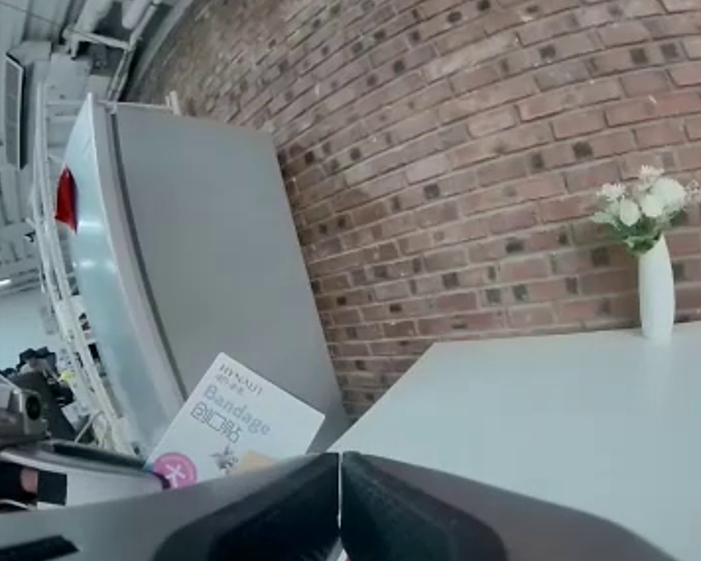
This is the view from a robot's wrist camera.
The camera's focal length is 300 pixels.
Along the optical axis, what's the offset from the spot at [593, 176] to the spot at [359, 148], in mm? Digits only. 296
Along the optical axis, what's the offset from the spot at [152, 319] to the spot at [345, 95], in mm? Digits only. 289
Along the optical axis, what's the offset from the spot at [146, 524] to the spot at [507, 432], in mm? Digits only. 330
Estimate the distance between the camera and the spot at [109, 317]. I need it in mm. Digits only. 581
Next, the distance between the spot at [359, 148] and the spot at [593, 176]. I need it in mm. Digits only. 594
